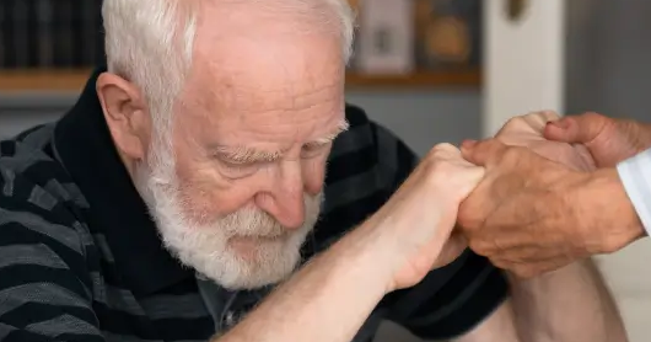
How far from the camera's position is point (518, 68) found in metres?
2.52

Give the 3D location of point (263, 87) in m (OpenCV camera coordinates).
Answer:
(-0.05, -0.07, 1.26)

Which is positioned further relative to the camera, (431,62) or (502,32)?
(431,62)

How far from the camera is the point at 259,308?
1.17 metres

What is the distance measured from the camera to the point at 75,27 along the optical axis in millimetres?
3419

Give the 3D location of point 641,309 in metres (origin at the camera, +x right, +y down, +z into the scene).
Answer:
(0.54, 0.23, 2.47)

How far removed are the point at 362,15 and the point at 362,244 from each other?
94.6 inches

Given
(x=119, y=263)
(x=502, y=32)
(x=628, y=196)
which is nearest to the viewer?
(x=628, y=196)

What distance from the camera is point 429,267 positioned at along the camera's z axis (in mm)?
1224

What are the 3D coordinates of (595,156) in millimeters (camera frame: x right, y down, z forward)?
(265, -14, 1440)

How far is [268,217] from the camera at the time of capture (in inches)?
52.3

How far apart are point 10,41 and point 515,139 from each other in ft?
7.25

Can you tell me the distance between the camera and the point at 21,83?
3.35 meters

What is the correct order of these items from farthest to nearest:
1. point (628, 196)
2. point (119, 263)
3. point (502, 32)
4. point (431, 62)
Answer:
point (431, 62), point (502, 32), point (119, 263), point (628, 196)

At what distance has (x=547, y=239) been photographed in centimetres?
121

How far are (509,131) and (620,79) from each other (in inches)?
47.5

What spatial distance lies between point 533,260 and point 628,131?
9.7 inches

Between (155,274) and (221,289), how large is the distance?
70 mm

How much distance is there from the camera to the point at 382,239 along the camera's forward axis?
1.20 metres

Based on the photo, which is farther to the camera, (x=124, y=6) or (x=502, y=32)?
(x=502, y=32)

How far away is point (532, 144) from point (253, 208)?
0.28 metres

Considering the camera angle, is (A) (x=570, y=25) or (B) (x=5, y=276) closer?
(B) (x=5, y=276)

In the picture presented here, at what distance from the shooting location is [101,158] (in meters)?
1.38
